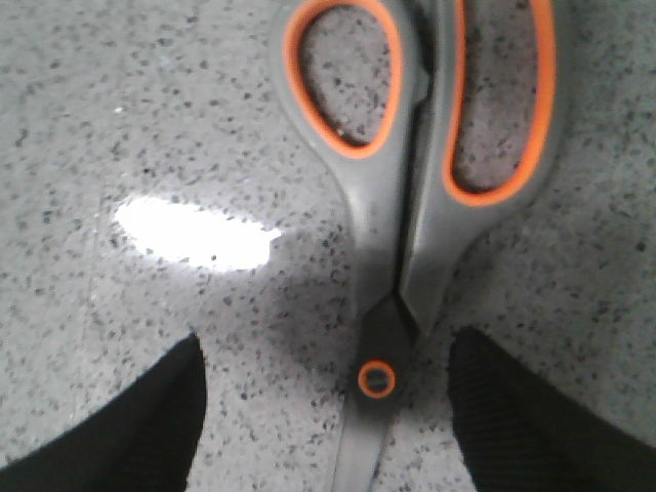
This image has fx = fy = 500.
1. Please compare the spot at pixel <463, 338> and the spot at pixel <628, 95> and say which is nearer to the camera.
spot at pixel <463, 338>
2. How far is the spot at pixel <628, 95> from the spot at pixel <573, 113>? Give it in centimeters. Just the number.
1.5
3. At what distance from the camera does the spot at pixel <573, 113> appear? Give it in centimeters. Just the number.
13.8
4. From this vantage point, how far off is the spot at pixel <289, 76>? Give it in centimeters. Just the number.
13.8
5. Guess how far the spot at pixel <438, 237> is from the lens. Give it in centimeters. Just the number.
13.6
6. How far is the spot at pixel <299, 261> from where the picture was taken? Give it in centimeters. Just the number.
15.1
7. 20 cm: is the spot at pixel <253, 16> farther than that from the camera?
no
